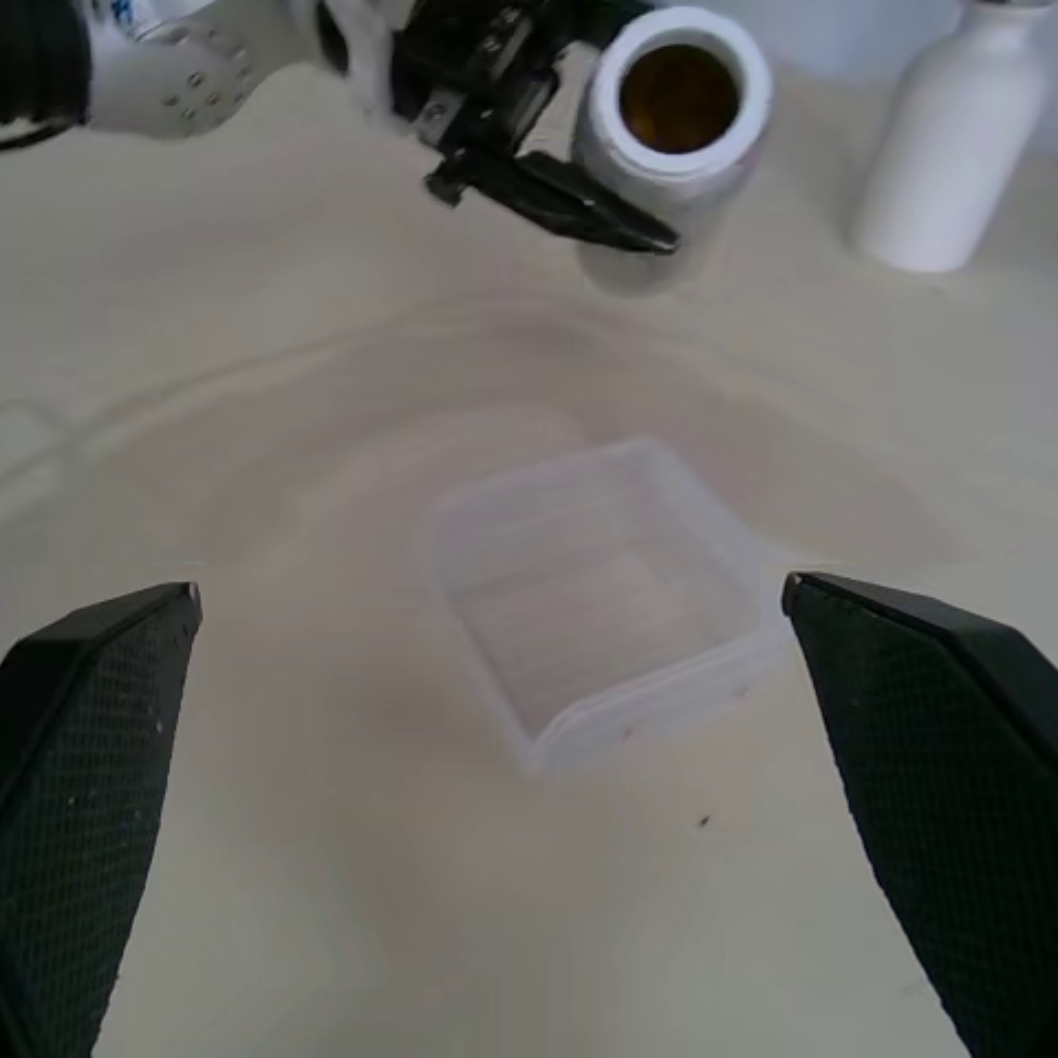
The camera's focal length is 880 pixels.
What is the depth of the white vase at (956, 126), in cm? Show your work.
True size: about 7.8 cm
Edges: (895, 102), (1022, 153)
Apparent size = sqrt((1022 - 895)^2 + (153 - 102)^2) = 137 px
Distance = focal length * true size / apparent size = 880 * 7.8 / 137 = 50.1 cm
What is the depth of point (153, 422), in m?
0.412
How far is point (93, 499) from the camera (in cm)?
37.5
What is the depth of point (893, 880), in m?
0.080
